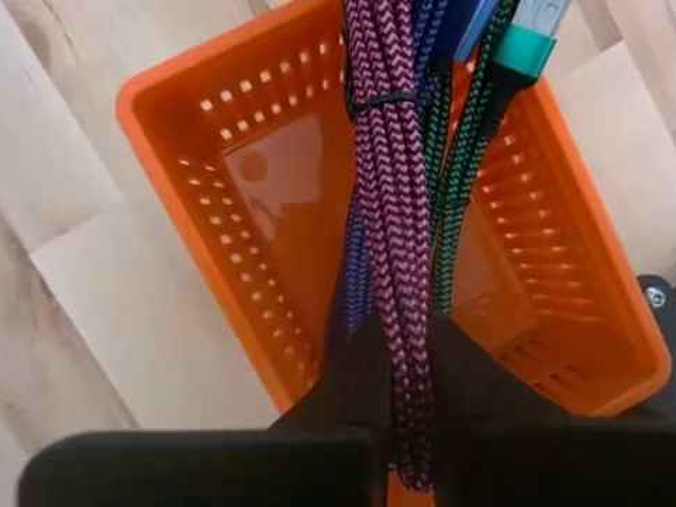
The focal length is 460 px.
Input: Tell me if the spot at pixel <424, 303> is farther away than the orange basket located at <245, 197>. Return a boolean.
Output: false
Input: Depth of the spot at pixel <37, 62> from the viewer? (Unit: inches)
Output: Depth: 7.7 inches.
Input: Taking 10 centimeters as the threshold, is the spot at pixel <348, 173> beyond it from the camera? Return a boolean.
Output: true
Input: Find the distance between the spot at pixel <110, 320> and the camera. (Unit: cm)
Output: The depth is 20.2 centimeters.
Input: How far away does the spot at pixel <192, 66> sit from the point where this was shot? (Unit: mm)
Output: Looks like 125 millimeters.
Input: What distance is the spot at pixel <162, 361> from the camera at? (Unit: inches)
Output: The depth is 8.0 inches.
